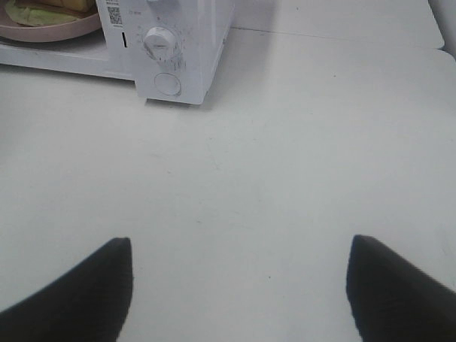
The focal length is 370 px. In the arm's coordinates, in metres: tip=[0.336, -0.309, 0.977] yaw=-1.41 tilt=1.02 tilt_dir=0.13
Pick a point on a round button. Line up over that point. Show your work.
Round button: at (168, 84)
Going straight down, the gripper lands: below the picture
Offset right in the picture ≈ -0.078 m
Offset up in the picture ≈ 0.344 m
Picture right, in the arm's axes = (cos(yaw), sin(yaw)) = (cos(-1.41), sin(-1.41)) = (0.160, -0.987)
Picture up, in the arm's axes = (-sin(yaw), cos(yaw)) = (0.987, 0.160)
Move = offset right × picture right + offset up × picture up = -0.078 × (0.160, -0.987) + 0.344 × (0.987, 0.160) = (0.327, 0.132) m
New position = tip + move = (0.336, -0.309) + (0.327, 0.132) = (0.663, -0.177) m
Distance to move = √(0.327² + 0.132²) = 0.353 m
Already lined up (within 0.02 m)? 0.353 ≥ 0.02, so no
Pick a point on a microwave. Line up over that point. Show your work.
Microwave: at (161, 44)
Going straight down, the gripper lands: below the picture
Offset right in the picture ≈ -0.079 m
Offset up in the picture ≈ 0.333 m
Picture right, in the arm's axes = (cos(yaw), sin(yaw)) = (cos(-1.41), sin(-1.41)) = (0.160, -0.987)
Picture up, in the arm's axes = (-sin(yaw), cos(yaw)) = (0.987, 0.160)
Move = offset right × picture right + offset up × picture up = -0.079 × (0.160, -0.987) + 0.333 × (0.987, 0.160) = (0.316, 0.131) m
New position = tip + move = (0.336, -0.309) + (0.316, 0.131) = (0.652, -0.178) m
Distance to move = √(0.316² + 0.131²) = 0.342 m
Already lined up (within 0.02 m)? 0.342 ≥ 0.02, so no
